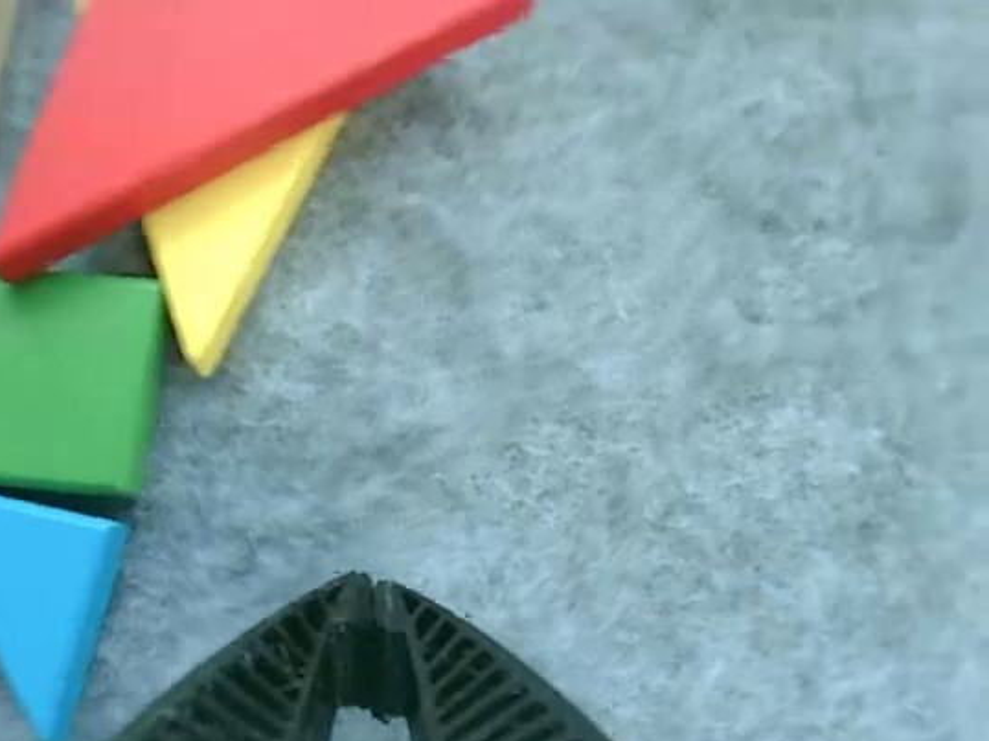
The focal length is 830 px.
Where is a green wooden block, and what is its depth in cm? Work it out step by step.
Location: (41, 390)
Edge pixels: (27, 486), (48, 274)
Span in the image = √((48 - 27)² + (486 - 274)²) = 213 px
Actual span ≈ 3.4 cm
Distance from the camera = focal length · actual span / span in the image = 830 · 3.4 / 213 = 13.2 cm
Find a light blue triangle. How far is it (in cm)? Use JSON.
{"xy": [32, 565], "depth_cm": 12.8}
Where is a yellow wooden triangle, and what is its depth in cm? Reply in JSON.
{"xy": [215, 238], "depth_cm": 13.3}
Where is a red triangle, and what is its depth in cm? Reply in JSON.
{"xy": [171, 91], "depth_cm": 12.9}
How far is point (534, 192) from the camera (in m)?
0.14
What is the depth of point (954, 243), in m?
0.14
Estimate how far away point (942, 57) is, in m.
0.15
